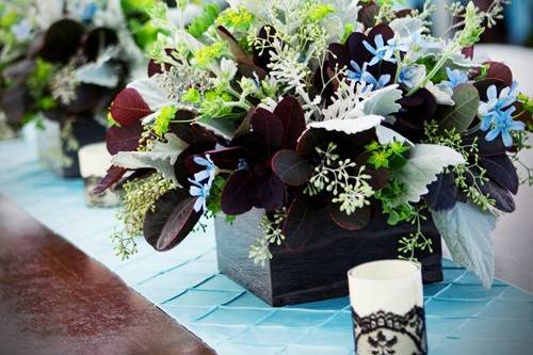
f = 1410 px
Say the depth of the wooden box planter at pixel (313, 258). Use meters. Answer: 1.49 metres
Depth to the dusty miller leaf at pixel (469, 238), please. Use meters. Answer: 1.42 metres
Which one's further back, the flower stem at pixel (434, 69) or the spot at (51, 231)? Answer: the spot at (51, 231)
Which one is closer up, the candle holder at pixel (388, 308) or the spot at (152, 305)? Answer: the candle holder at pixel (388, 308)
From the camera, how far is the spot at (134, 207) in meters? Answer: 1.49 metres
